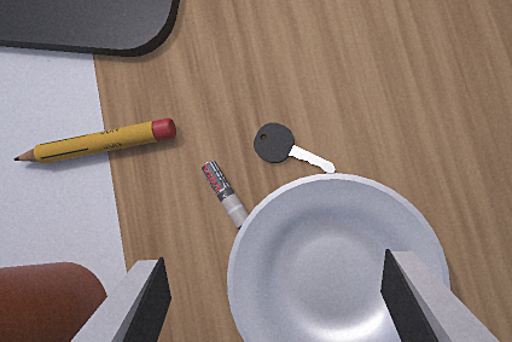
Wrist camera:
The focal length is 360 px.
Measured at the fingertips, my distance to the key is 0.126 m.
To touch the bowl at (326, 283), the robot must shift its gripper 0.032 m right, 0.070 m down and 0.079 m forward.
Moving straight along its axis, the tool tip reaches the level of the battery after 0.109 m.
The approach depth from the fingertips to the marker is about 0.137 m.
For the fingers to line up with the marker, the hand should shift 0.107 m left.
